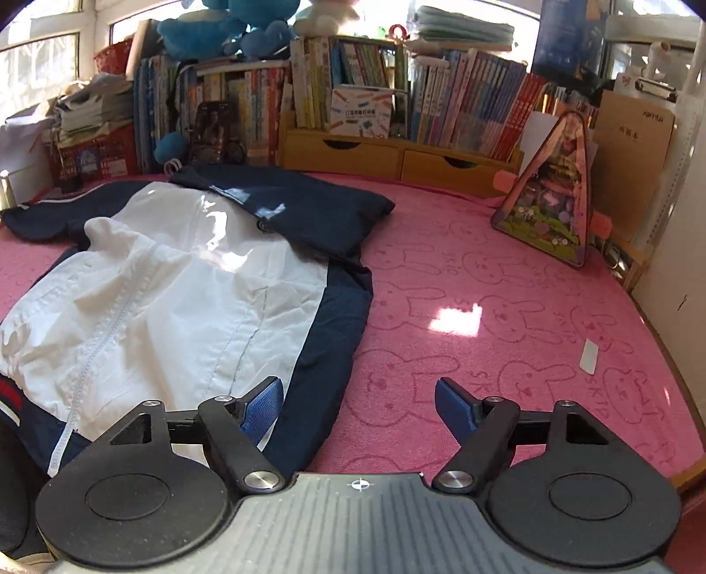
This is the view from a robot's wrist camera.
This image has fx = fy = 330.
depth gap pixel (234, 59) vs pixel (393, 454) ... 0.300 metres.
pixel (264, 149) distance from viewpoint ... 0.618 metres.
distance from camera to pixel (189, 78) ... 0.524 metres.
larger camera distance pixel (191, 392) or pixel (526, 121) ... Pixel (526, 121).
pixel (326, 145) camera depth ... 0.603 metres.
3D distance between pixel (393, 454) and pixel (234, 59) ... 0.749 metres.
